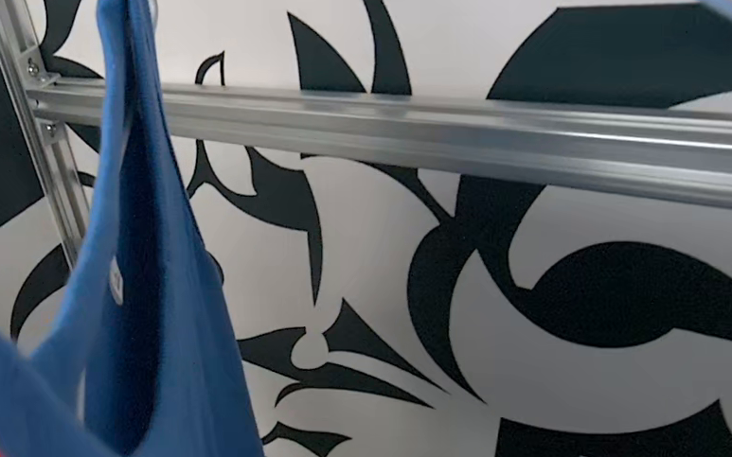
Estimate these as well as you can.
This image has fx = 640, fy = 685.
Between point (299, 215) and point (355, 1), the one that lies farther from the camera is point (299, 215).
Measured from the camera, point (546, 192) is 44.3 centimeters away.
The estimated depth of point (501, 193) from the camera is 45.7 centimeters.
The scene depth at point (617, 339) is 46.5 centimeters.
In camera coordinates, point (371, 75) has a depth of 45.6 centimeters.
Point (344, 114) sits 44.9 centimeters from the camera.
